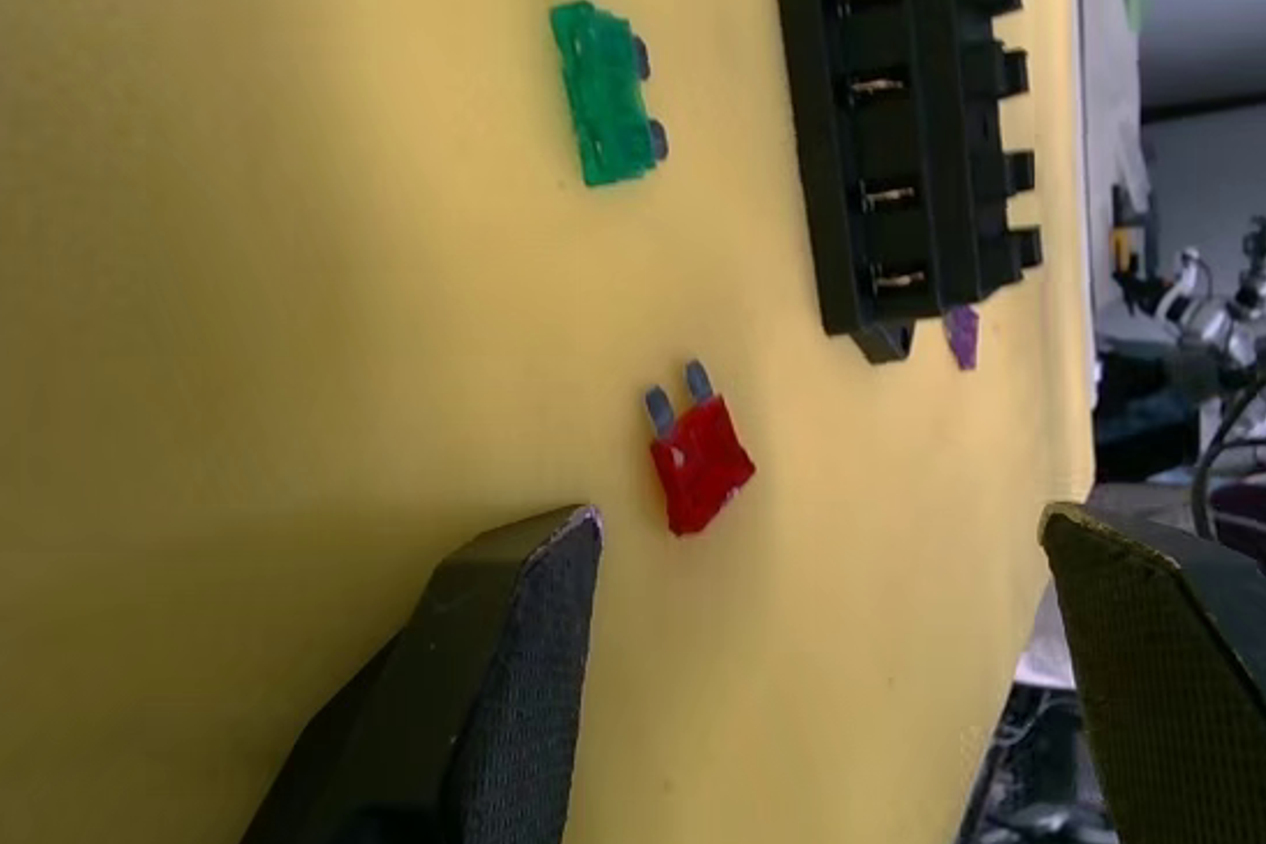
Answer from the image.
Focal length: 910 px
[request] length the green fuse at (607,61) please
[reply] 1.9 cm.
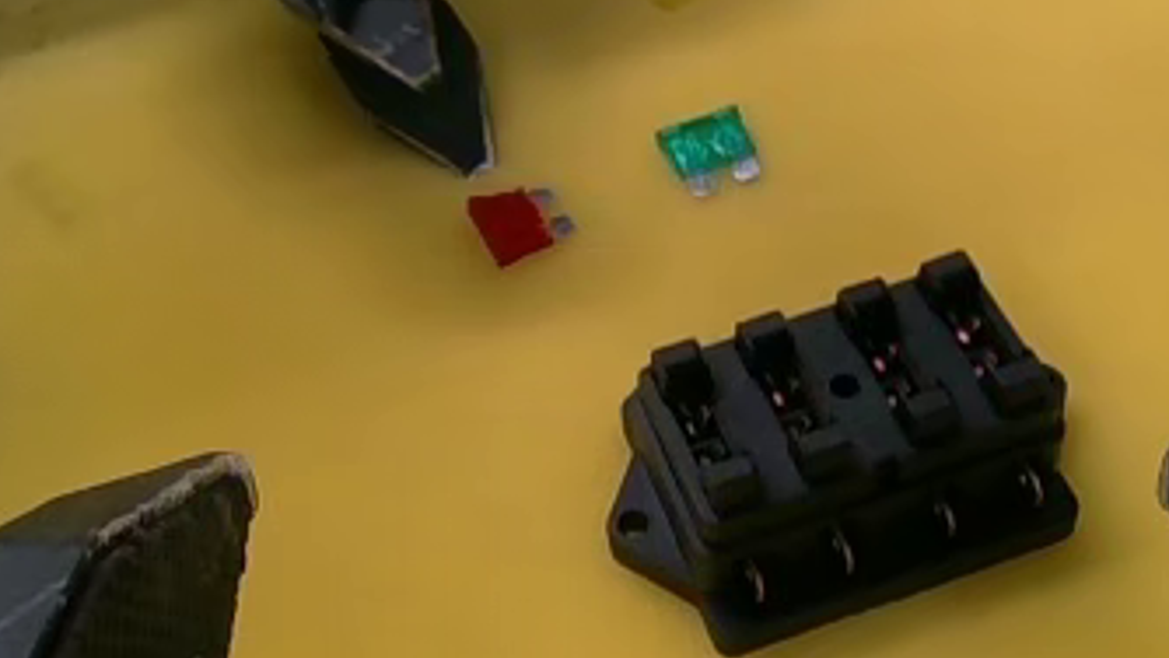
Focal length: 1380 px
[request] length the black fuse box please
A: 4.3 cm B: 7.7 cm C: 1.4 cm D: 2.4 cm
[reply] B
